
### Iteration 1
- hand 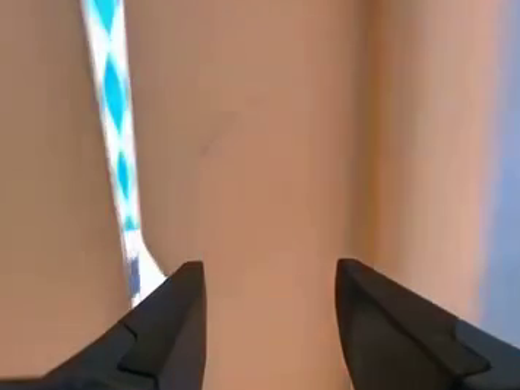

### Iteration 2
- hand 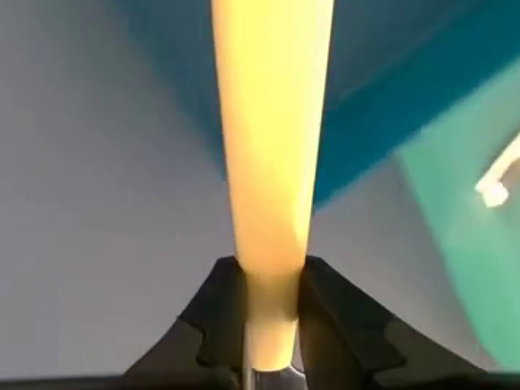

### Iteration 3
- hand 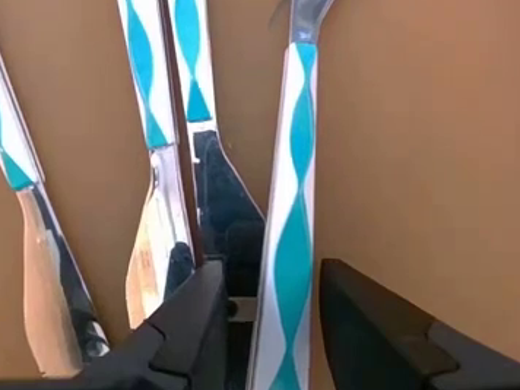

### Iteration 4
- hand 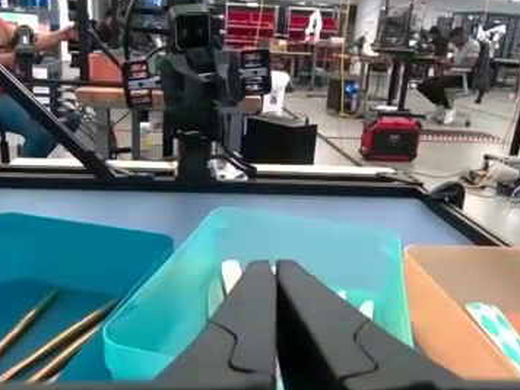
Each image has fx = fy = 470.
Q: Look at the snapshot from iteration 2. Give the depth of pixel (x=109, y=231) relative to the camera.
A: 218 millimeters
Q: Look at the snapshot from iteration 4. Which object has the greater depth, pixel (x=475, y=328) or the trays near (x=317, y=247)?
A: the trays near (x=317, y=247)
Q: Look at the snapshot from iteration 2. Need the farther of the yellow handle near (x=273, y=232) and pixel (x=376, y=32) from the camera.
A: pixel (x=376, y=32)
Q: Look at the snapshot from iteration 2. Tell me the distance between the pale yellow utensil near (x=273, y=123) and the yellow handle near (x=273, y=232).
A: 25 millimeters
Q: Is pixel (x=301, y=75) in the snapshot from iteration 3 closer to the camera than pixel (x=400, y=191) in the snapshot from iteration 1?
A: yes
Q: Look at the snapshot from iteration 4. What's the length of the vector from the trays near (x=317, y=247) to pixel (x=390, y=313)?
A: 113 millimeters
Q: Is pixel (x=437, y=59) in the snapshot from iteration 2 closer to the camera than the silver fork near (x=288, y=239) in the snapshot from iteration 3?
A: no
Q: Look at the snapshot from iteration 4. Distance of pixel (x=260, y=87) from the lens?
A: 627 millimeters
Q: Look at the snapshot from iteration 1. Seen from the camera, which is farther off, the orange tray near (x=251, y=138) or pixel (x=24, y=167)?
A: the orange tray near (x=251, y=138)
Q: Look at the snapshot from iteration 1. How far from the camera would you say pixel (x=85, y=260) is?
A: 180 millimeters
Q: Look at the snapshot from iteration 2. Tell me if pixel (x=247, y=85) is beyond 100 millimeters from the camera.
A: no
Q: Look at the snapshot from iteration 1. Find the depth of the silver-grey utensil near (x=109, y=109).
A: 171 millimeters
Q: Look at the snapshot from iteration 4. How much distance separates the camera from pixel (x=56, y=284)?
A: 457 millimeters
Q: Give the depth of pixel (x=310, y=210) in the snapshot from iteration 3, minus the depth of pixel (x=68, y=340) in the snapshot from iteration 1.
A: -77 millimeters
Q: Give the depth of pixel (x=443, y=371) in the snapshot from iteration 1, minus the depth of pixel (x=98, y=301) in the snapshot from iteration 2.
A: -160 millimeters
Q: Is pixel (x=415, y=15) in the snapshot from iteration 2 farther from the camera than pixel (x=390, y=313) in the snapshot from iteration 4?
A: no
